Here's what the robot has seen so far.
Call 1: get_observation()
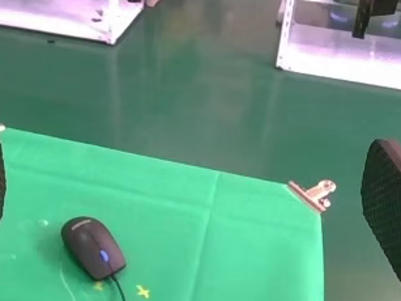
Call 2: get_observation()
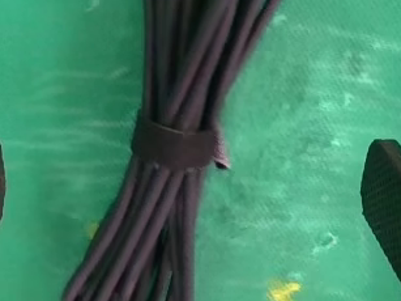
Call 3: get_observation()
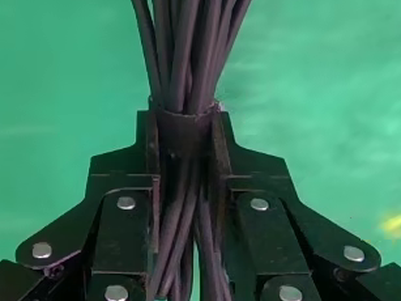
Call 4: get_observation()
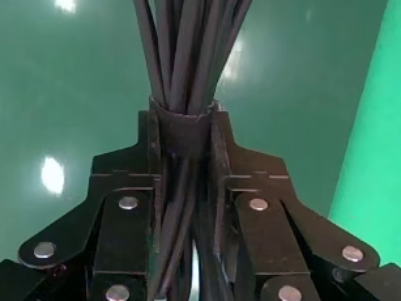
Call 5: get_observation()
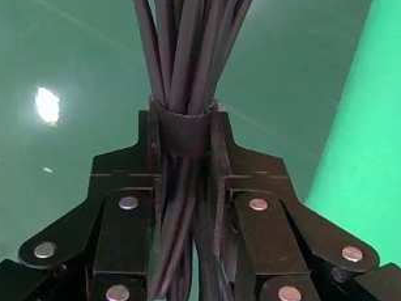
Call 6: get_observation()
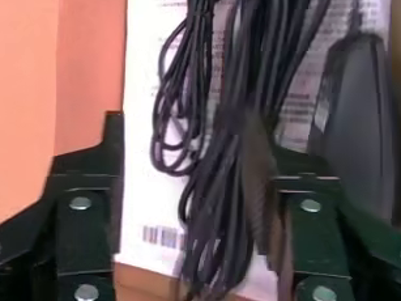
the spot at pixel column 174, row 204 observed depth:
29.6 cm.
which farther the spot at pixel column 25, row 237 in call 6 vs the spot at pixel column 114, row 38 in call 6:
The spot at pixel column 114, row 38 in call 6.
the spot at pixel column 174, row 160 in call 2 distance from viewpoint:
15.6 cm.
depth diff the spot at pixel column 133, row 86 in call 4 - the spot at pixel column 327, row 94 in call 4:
15.3 cm.
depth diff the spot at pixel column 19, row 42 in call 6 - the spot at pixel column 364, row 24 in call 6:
4.8 cm.
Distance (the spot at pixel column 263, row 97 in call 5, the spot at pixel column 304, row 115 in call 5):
4.1 cm.
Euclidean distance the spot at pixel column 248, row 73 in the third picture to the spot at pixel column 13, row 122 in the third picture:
10.4 cm.
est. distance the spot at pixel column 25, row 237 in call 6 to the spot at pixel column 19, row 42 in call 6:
20.2 cm.
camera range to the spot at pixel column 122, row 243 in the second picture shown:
16.5 cm.
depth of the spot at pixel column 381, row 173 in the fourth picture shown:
44.5 cm.
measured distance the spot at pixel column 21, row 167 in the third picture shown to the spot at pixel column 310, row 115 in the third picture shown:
12.6 cm.
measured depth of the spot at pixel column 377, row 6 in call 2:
16.9 cm.
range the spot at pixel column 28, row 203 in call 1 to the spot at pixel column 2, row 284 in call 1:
14.0 cm.
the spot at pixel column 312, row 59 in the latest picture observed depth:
25.1 cm.
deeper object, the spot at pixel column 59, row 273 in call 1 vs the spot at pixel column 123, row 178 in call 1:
The spot at pixel column 123, row 178 in call 1.
